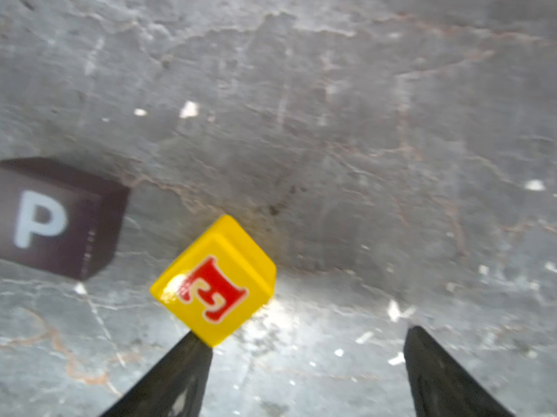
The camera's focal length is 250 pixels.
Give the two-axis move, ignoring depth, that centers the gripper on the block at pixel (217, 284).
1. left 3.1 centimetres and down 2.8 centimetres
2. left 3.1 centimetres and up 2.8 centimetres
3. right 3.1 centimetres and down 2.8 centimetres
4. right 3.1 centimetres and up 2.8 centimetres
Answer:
2
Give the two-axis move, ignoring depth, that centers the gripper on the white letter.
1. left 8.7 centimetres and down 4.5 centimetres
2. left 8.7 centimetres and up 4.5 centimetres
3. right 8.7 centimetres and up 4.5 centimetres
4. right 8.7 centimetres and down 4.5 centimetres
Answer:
2
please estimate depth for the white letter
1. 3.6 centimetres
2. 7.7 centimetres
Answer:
2
